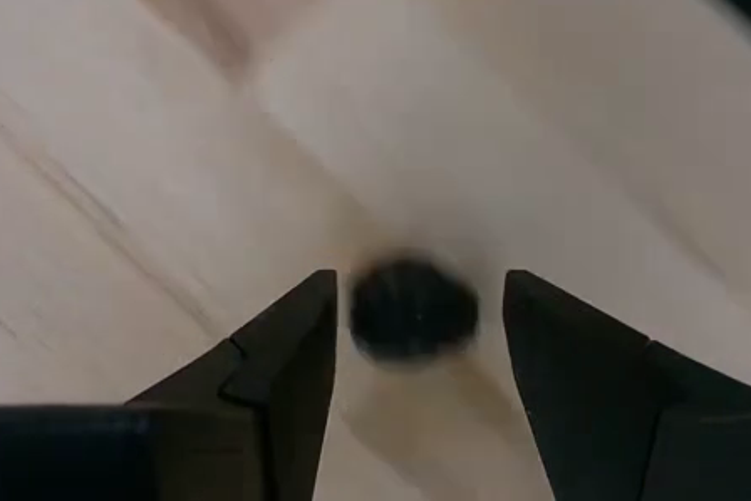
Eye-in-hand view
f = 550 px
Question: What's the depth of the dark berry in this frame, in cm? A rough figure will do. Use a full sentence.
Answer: The depth of the dark berry is 11 cm.

